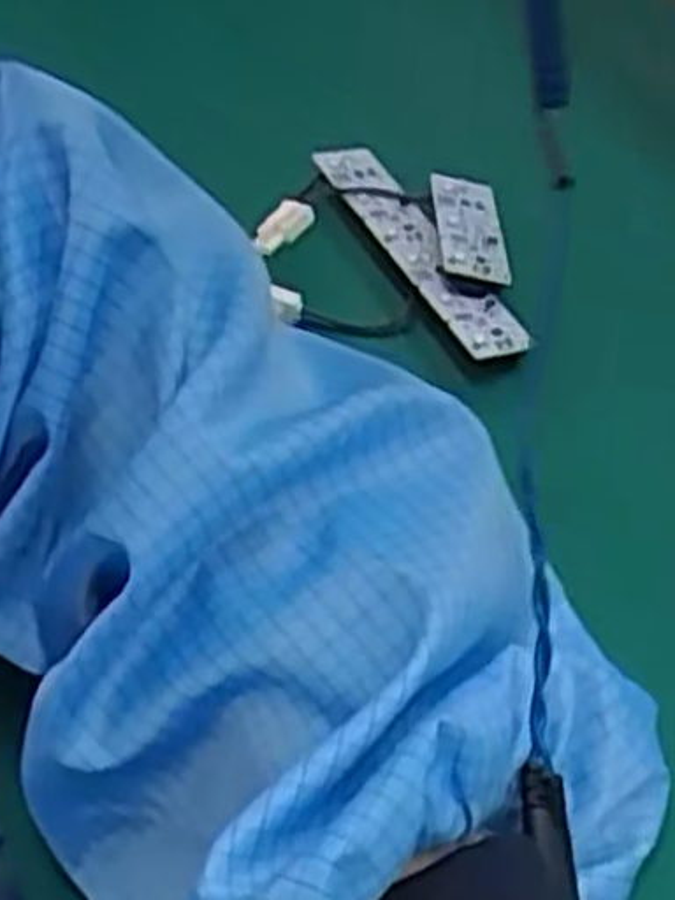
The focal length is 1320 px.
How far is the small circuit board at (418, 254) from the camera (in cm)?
48.5
